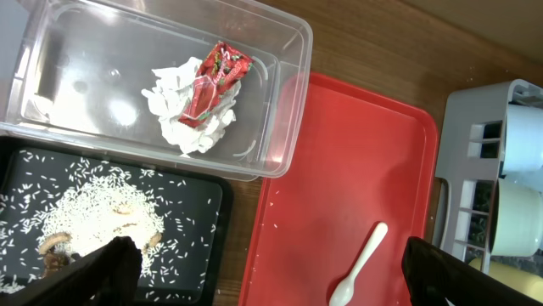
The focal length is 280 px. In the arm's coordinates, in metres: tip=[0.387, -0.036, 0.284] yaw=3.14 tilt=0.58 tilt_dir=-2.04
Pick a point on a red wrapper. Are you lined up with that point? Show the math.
Red wrapper: pixel (225, 67)
Going straight down, the gripper lands at: (208, 189)
Gap right in the picture: about 0.016 m
Gap up in the picture: about 0.162 m
Picture right, in the arm's axes = (cos(yaw), sin(yaw)) = (cos(3.14), sin(3.14)) = (-1.000, 0.002)
Picture up, in the arm's axes = (-sin(yaw), cos(yaw)) = (-0.002, -1.000)
Move = gap right * picture right + gap up * picture up = 0.016 * (-1.000, 0.002) + 0.162 * (-0.002, -1.000) = (-0.016, -0.162) m
New position = tip + move = (0.387, -0.036) + (-0.016, -0.162) = (0.371, -0.198) m
Distance to move = sqrt((-0.016)^2 + (-0.162)^2) = 0.163 m
Lined up (within 0.02 m)? 0.163 >= 0.02, so no
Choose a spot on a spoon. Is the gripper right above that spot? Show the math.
Spoon: pixel (348, 292)
Going straight down, the gripper lands at: (208, 189)
Gap right in the picture: about 0.214 m
Gap up in the picture: about -0.161 m
Picture right, in the arm's axes = (cos(yaw), sin(yaw)) = (cos(3.14), sin(3.14)) = (-1.000, 0.002)
Picture up, in the arm's axes = (-sin(yaw), cos(yaw)) = (-0.002, -1.000)
Move = gap right * picture right + gap up * picture up = 0.214 * (-1.000, 0.002) + (-0.161) * (-0.002, -1.000) = (-0.214, 0.161) m
New position = tip + move = (0.387, -0.036) + (-0.214, 0.161) = (0.173, 0.125) m
Distance to move = sqrt((-0.214)^2 + 0.161^2) = 0.268 m
Lined up (within 0.02 m)? 0.268 >= 0.02, so no
